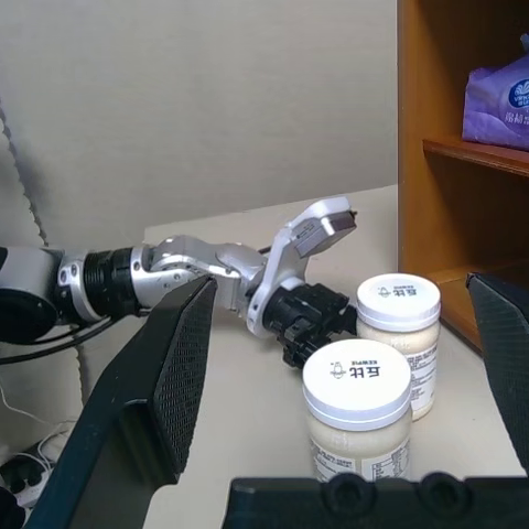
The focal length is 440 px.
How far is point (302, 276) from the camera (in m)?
0.35
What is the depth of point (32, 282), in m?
0.35
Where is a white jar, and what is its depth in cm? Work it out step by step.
Position in the image: (355, 379)
Endpoints: (309, 411), (410, 408)
Apparent size = sqrt((410 - 309)**2 + (411 - 408)**2) = 101 px
Real size ~ 5.3 cm
Distance = focal length * real size / apparent size = 440 * 5.3 / 101 = 23.1 cm
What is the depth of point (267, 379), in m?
0.39
